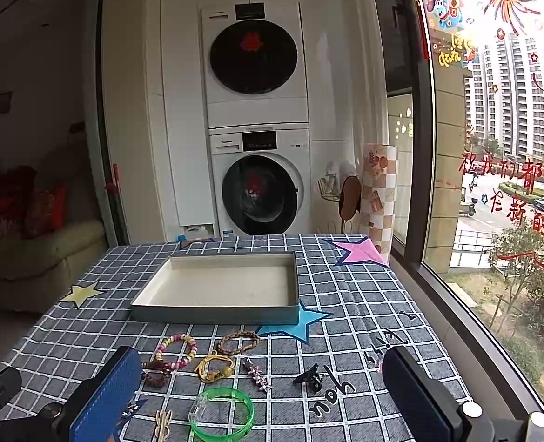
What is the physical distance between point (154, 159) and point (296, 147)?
0.818 metres

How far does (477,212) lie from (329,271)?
2.676 feet

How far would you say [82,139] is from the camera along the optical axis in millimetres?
1783

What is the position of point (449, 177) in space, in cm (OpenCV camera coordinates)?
(81.8, -23.5, 113.6)

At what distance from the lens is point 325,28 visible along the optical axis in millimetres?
1470

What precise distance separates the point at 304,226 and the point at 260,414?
1.584 m

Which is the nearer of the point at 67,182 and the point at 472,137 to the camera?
the point at 472,137

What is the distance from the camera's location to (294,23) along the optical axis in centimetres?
144.7

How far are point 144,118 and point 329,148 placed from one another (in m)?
1.082

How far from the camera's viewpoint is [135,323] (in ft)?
1.464

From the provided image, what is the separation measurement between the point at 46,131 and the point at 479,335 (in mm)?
3402

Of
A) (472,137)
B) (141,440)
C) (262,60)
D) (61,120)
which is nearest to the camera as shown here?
(141,440)

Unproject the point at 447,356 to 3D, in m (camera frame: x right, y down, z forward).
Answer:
(0.265, 0.186, 0.330)

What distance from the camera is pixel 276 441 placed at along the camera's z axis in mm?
237

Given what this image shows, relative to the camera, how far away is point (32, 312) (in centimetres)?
115.8

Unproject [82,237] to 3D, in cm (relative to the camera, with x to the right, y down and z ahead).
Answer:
(-101.1, 5.1, 129.2)

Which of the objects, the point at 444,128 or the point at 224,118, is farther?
the point at 224,118

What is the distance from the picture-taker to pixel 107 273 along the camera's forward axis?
2.115 feet

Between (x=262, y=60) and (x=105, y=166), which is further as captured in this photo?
(x=262, y=60)

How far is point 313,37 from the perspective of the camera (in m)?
1.492

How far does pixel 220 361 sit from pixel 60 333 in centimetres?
33.7

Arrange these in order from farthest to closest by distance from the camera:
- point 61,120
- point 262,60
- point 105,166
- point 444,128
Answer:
1. point 61,120
2. point 262,60
3. point 105,166
4. point 444,128

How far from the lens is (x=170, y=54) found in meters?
1.495
